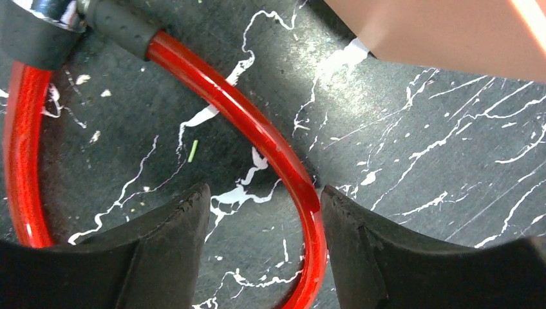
What's the distance from my viewpoint to the spot at (x=62, y=99)?
0.134 metres
Order the spot at (x=255, y=37) and the spot at (x=183, y=161) by distance to the camera: which is closest?
The spot at (x=255, y=37)
Depth reading at the spot at (x=391, y=174)?
0.154 metres
